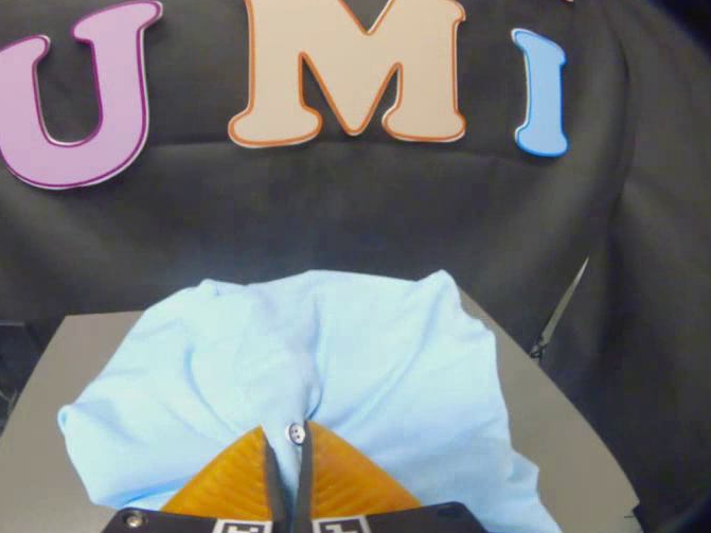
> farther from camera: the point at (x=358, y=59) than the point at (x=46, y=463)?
Yes
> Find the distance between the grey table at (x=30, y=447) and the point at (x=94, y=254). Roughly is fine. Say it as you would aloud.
Three hundred ninety-five millimetres
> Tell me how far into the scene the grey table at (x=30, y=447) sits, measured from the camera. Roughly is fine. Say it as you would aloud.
One hundred three millimetres
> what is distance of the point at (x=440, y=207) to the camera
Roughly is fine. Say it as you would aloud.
Five hundred thirty-four millimetres
